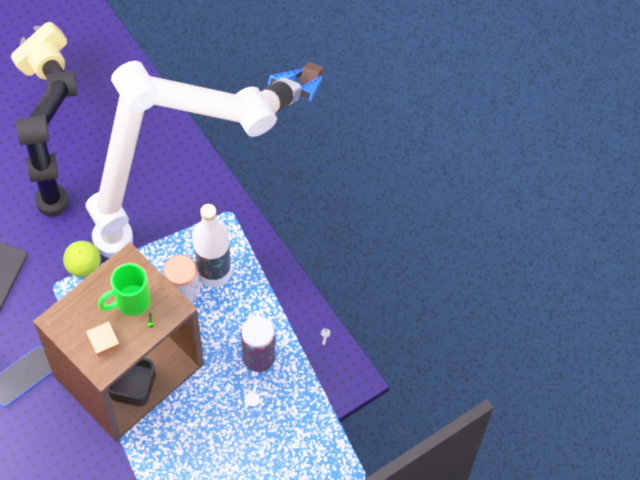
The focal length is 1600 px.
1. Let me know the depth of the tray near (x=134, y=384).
337 centimetres
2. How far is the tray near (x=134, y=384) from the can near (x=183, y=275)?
25 centimetres
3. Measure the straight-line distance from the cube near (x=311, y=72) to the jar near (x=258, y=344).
58 centimetres
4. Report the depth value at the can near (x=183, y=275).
338 centimetres
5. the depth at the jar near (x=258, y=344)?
327 centimetres
